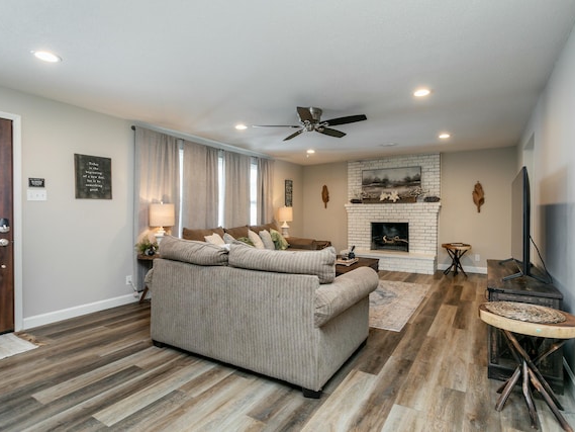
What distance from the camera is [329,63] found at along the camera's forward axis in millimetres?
2564

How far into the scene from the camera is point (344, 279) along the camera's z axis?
2.36 meters

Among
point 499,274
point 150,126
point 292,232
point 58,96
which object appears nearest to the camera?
point 499,274

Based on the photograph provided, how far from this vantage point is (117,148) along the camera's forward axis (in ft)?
13.5

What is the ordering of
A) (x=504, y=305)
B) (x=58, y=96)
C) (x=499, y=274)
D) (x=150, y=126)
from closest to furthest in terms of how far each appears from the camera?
(x=504, y=305) → (x=499, y=274) → (x=58, y=96) → (x=150, y=126)

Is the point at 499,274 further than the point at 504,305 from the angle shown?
Yes

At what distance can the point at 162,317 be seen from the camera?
9.23 ft

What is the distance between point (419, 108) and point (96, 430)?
394cm

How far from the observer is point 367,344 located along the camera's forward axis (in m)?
2.90

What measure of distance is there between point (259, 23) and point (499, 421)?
2.74 m

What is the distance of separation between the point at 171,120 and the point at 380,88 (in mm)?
2651

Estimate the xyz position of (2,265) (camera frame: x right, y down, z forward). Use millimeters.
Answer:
(-2761, 481, 3201)

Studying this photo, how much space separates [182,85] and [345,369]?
283 centimetres

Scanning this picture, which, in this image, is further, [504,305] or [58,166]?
[58,166]

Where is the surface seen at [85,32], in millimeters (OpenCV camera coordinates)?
(-1326, -1201, 2157)

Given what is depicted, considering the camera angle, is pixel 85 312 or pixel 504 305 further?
pixel 85 312

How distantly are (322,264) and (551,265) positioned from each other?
2.07 meters

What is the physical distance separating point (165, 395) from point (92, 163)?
288 centimetres

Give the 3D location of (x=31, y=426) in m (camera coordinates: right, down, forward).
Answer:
(-1.40, 1.16, 1.81)

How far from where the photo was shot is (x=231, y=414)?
1.91 metres

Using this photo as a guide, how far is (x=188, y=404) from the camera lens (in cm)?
201

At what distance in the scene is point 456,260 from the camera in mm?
5997

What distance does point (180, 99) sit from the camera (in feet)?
11.2
